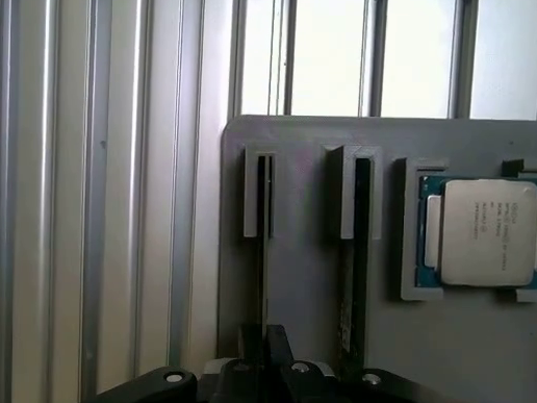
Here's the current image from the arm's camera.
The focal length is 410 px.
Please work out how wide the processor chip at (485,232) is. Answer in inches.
1.5 inches
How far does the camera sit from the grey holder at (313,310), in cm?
17.6 centimeters
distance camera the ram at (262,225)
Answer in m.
0.153 meters
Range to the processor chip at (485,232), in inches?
6.3 inches
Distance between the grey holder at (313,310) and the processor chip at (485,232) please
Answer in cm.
7.4 centimeters
